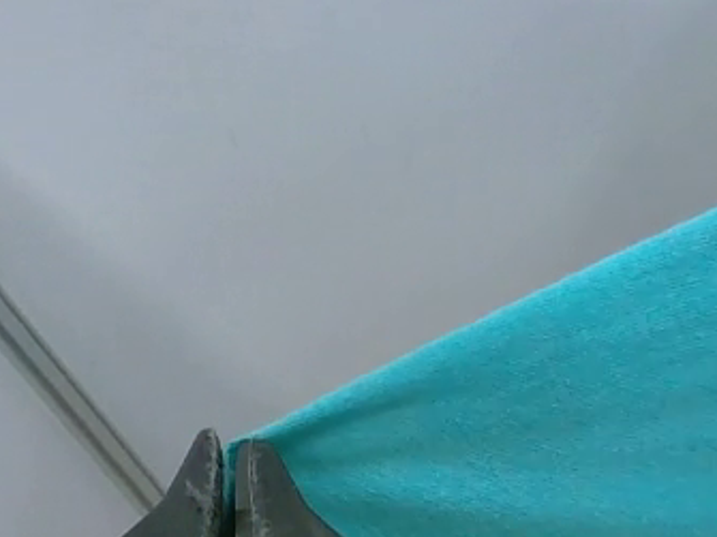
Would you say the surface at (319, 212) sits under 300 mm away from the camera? no
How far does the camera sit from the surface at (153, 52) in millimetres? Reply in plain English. The surface at (153, 52) sits about 683 mm away.
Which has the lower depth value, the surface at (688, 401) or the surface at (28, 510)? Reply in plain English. The nearer one is the surface at (688, 401).
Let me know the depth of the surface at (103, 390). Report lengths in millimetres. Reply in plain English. 815 mm.
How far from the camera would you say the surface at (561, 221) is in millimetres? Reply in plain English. It's roughly 811 mm from the lens.
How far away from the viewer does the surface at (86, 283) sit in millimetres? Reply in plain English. Roughly 761 mm from the viewpoint.
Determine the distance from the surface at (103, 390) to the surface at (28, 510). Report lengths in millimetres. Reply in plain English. Looks like 181 mm.
